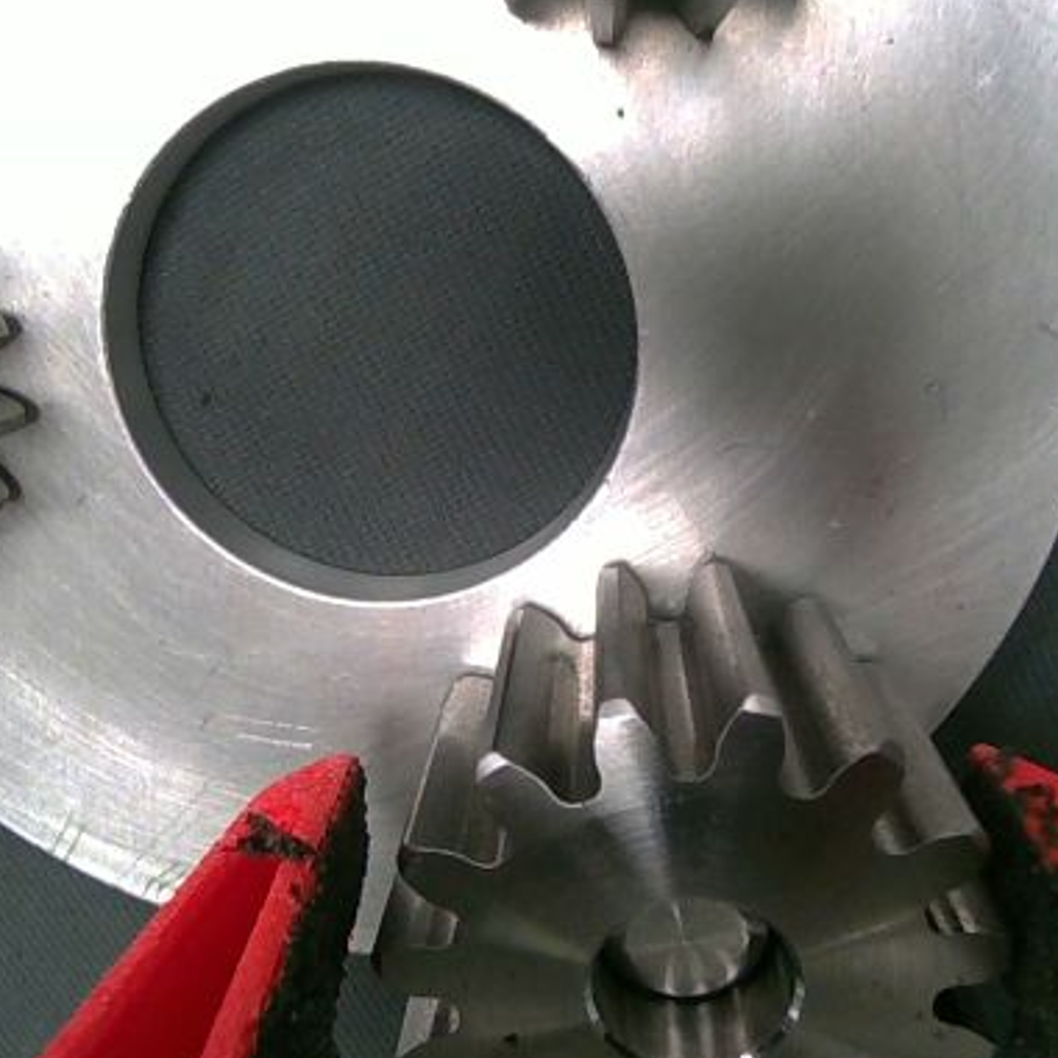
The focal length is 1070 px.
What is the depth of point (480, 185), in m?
0.10
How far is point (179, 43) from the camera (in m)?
0.09
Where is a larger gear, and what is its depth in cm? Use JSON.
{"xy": [686, 911], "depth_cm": 8.6}
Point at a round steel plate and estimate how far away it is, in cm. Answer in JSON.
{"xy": [853, 193], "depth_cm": 9.5}
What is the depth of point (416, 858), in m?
0.08
